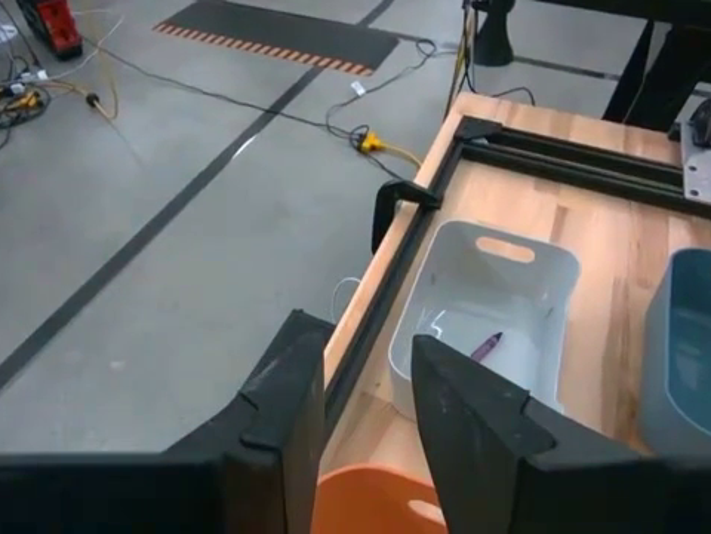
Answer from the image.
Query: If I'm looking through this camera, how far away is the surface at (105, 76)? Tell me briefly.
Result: About 2.50m from the camera.
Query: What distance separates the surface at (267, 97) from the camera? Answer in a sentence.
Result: The camera is 2.39m from the surface at (267, 97).
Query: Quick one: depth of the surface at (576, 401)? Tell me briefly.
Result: Roughly 0.46m.
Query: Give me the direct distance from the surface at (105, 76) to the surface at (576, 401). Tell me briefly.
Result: Just about 2.82m.
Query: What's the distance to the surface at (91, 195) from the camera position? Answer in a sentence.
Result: I'd say 1.89m.
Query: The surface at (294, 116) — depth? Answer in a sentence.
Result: The surface at (294, 116) sits about 2.28m away.
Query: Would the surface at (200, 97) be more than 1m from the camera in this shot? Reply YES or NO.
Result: YES
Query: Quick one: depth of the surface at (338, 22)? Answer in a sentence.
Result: It's 2.94m away.
